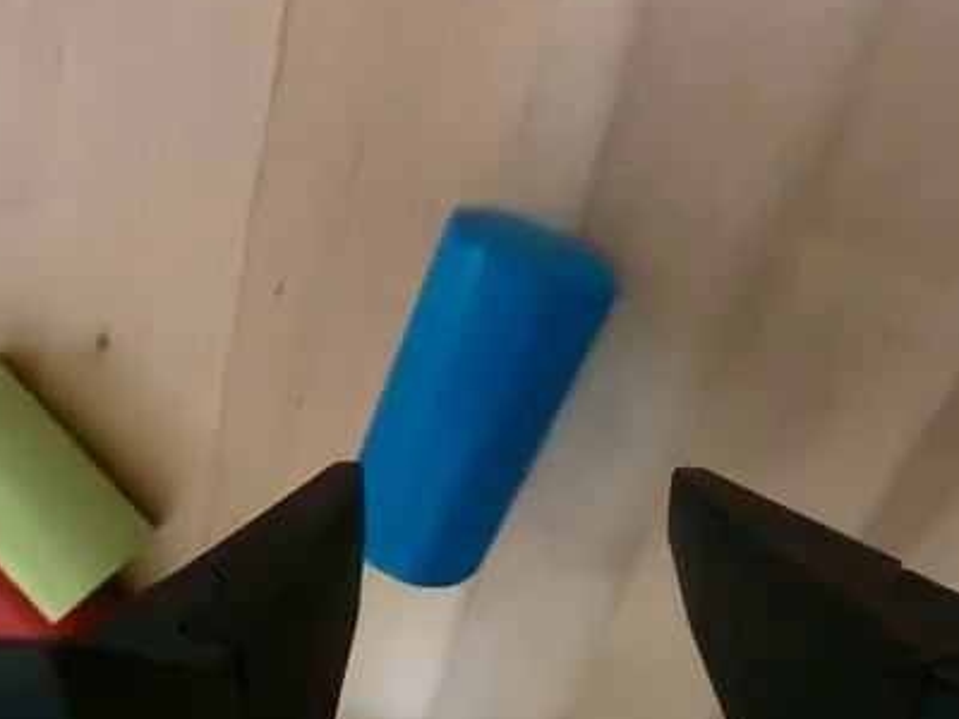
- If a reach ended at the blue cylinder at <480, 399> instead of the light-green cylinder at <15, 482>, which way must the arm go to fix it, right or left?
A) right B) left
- B)
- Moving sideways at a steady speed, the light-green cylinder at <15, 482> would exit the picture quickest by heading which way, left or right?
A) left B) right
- A)
